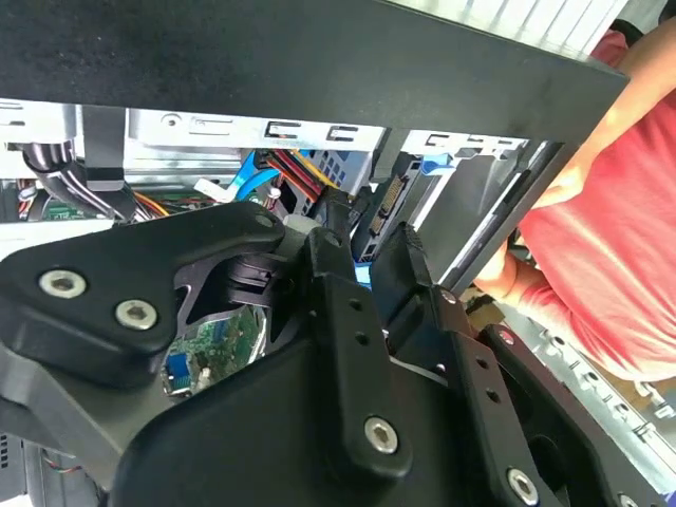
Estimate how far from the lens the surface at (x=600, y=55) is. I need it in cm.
67.8 cm

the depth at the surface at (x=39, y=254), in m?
0.070 m

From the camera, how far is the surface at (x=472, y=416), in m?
0.080 m

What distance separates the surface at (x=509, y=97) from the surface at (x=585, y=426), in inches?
4.8 in

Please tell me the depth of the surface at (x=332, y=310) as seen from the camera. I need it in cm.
8.8 cm

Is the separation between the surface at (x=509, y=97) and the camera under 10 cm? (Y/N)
N

